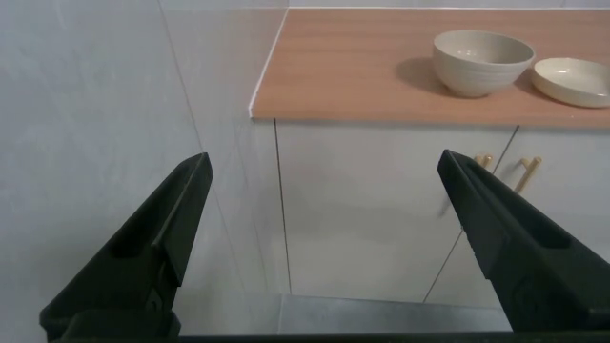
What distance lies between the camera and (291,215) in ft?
2.239

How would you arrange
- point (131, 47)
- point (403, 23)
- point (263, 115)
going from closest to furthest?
point (131, 47) < point (263, 115) < point (403, 23)

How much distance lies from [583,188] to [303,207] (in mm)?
525

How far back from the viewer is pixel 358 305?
1.029m

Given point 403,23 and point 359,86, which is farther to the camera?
point 403,23

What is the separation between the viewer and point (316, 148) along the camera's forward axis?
559 millimetres

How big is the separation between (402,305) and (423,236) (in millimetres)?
447

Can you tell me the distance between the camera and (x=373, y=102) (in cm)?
51.5

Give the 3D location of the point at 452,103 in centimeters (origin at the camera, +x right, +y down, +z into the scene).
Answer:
(24.3, -11.9, 51.0)

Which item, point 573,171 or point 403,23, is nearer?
point 573,171

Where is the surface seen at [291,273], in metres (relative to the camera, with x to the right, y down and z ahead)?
(-0.037, 0.268, 0.845)

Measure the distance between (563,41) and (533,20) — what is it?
10.0cm

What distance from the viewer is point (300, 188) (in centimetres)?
62.7

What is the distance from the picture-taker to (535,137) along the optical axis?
0.502m

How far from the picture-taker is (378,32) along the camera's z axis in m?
0.711

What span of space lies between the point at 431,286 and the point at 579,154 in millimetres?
480

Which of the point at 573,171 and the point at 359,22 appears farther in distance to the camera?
the point at 359,22

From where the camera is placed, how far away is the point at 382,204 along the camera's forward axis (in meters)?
0.640

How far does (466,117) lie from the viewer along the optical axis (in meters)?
0.488

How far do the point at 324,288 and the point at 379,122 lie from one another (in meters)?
0.567

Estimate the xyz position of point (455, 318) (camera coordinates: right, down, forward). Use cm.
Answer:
(49.3, 47.1, 100.9)

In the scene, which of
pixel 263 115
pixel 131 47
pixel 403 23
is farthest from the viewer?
pixel 403 23

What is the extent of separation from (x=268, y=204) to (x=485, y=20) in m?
0.688
